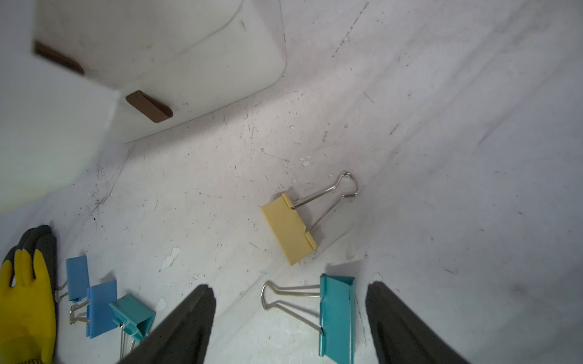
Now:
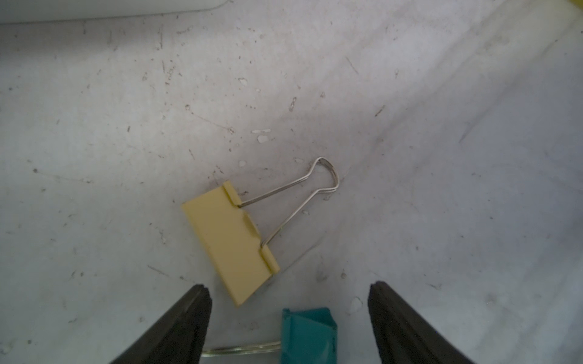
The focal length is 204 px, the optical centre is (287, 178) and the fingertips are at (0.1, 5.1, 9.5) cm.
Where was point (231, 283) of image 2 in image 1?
[289, 253]
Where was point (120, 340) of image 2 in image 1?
[239, 280]
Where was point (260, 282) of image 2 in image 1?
[305, 255]
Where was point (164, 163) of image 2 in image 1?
[253, 184]
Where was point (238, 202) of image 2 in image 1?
[291, 206]
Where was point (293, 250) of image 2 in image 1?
[329, 236]
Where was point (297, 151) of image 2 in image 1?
[329, 169]
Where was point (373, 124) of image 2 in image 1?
[388, 141]
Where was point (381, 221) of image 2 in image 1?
[397, 217]
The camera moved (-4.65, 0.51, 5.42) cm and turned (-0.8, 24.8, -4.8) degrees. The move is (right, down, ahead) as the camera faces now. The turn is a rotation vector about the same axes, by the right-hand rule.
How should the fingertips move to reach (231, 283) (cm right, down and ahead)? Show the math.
In image 1: (289, 253)
Lens distortion: small
Corrected for the turn = (289, 253) rotated by (0.8, -24.8, 4.8) degrees = (188, 253)
Parallax in x = 188 - 231 = -43 px
Pixels from centre = 188 - 287 = -99 px
Depth = (focal length · move right - pixels from centre · move ahead) / parallax = (204 · (-4.65) - (-99) · 5.42) / (-43) = (-948.6 - (-536.58)) / (-43) = -412.02 / (-43) = 9.6 cm
Right of the camera ≈ -2.6 cm
Down from the camera ≈ 4.6 cm
Offset = (right, down, depth) - fingertips = (-2.6, 4.6, 9.6) - (0.1, 5.1, 9.5) = (-2.7, -0.5, 0.1) cm
Between the fingers? maybe
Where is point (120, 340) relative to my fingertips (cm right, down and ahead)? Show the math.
In image 1: (239, 280)
Lens distortion: small
Corrected for the turn = (239, 280) rotated by (0.8, -24.8, 4.8) degrees = (117, 291)
Parallax in y = 291 - 340 = -49 px
Pixels from centre = 291 - 178 = 113 px
Depth = (focal length · move down - pixels from centre · move ahead) / parallax = (204 · 0.51 - 113 · 5.42) / (-49) = (104.04 - 612.46) / (-49) = -508.42 / (-49) = 10.4 cm
Right of the camera ≈ -8.5 cm
Down from the camera ≈ 7.8 cm
Offset = (right, down, depth) - fingertips = (-8.5, 7.8, 10.4) - (0.1, 5.1, 9.5) = (-8.6, 2.7, 0.9) cm
Between the fingers? no
